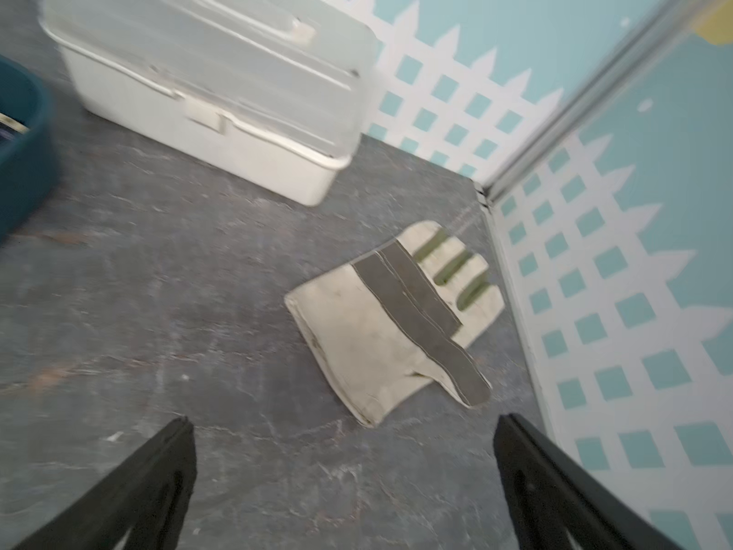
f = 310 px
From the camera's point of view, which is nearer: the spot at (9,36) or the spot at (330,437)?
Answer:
The spot at (330,437).
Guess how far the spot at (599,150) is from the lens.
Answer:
About 46 cm.
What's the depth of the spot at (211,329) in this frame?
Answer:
Estimated at 24 cm.
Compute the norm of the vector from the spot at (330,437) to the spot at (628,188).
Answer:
Approximately 45 cm.
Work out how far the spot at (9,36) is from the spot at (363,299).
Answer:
approx 44 cm
